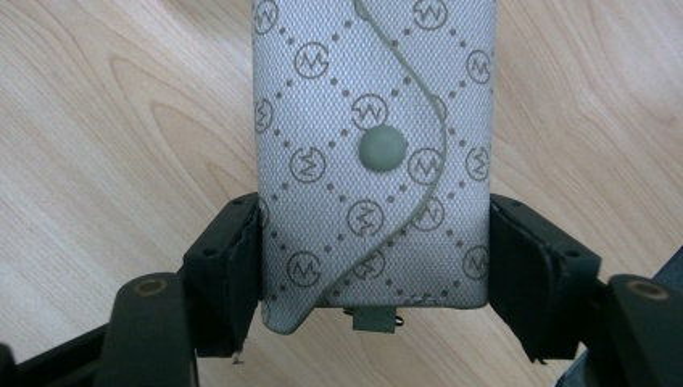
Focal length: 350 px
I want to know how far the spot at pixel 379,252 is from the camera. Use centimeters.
It's roughly 8.3 centimeters from the lens.
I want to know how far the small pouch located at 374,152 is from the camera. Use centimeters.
It's roughly 7.9 centimeters from the lens.
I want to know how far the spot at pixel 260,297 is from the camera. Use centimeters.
It's roughly 8.8 centimeters from the lens.
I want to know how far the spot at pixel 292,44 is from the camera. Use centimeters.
It's roughly 7.8 centimeters from the lens.
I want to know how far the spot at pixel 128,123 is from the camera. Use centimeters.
It's roughly 16.9 centimeters from the lens.
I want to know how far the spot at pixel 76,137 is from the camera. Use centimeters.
It's roughly 16.5 centimeters from the lens.
